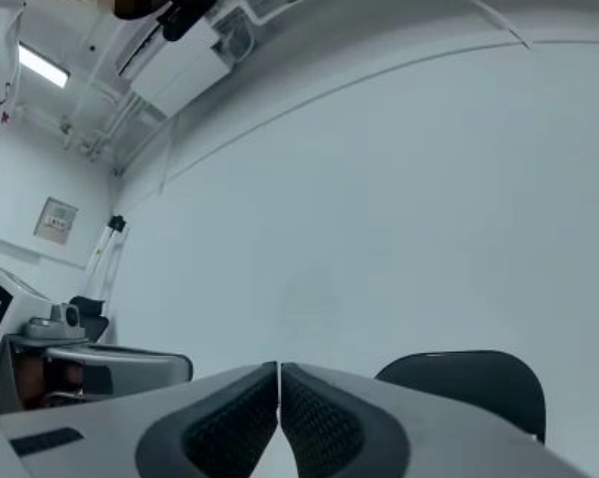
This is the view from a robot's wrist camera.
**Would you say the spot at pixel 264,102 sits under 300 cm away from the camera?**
yes

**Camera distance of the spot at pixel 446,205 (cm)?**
56.6

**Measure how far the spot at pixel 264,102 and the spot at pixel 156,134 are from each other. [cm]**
163.6

